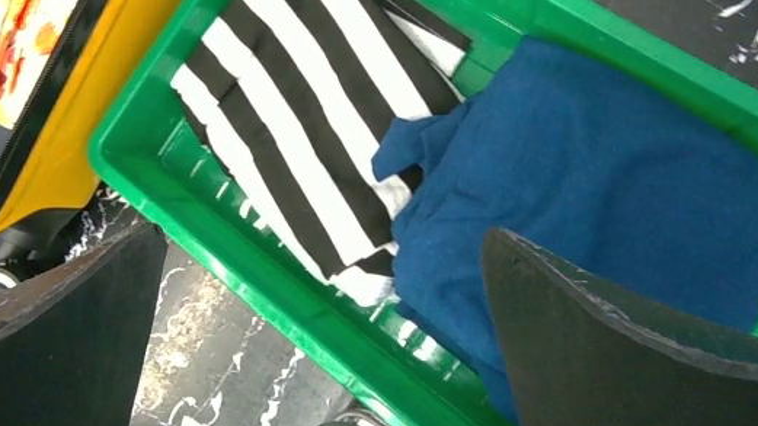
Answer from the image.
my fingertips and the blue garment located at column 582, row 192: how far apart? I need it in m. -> 0.193
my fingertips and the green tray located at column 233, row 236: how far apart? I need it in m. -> 0.245
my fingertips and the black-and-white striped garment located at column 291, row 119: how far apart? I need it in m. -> 0.233
